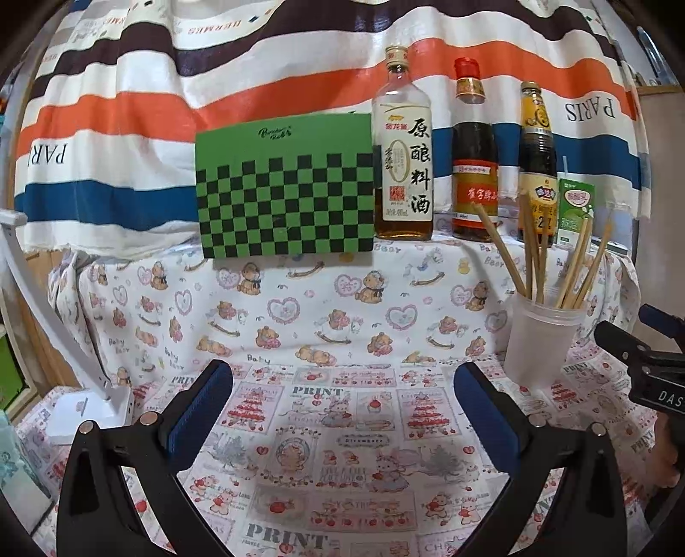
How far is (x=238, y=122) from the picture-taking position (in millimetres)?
265

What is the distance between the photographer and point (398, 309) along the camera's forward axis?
28.4cm

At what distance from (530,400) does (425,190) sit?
26.1 cm

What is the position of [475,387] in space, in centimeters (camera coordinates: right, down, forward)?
(5.1, 3.8, 8.5)

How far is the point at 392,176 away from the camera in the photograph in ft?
0.875

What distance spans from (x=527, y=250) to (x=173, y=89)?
1.415 feet

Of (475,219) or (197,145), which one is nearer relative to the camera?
(197,145)

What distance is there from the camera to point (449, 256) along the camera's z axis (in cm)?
26.5

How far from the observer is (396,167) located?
10.34 inches

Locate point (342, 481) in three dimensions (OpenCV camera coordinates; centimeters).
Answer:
(0.1, 14.4, 15.6)

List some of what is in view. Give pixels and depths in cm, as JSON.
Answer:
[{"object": "green-and-black chequered box", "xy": [285, 189], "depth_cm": 22.1}]

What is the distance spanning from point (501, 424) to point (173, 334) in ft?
1.148

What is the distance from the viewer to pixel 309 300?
27.8cm

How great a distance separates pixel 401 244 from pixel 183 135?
30.1 centimetres

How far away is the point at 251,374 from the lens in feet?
0.948

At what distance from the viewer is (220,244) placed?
238 millimetres

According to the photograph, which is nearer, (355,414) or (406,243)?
(355,414)

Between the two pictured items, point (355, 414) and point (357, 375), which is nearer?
point (355, 414)
